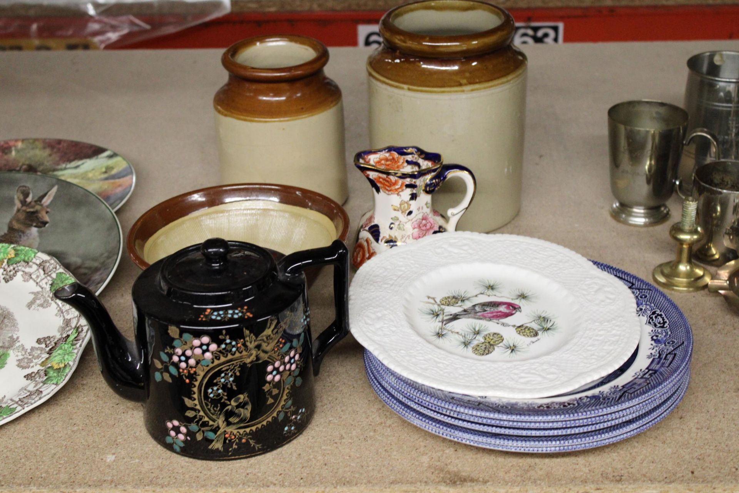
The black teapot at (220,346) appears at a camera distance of thirty-eight inches.
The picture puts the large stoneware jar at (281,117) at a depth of fifty-one inches.
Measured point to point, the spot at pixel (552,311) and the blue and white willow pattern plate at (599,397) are five inches apart.
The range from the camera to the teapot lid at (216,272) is thirty-eight inches.
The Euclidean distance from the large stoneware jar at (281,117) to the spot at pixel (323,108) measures two inches.
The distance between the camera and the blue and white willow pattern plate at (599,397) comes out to forty inches.
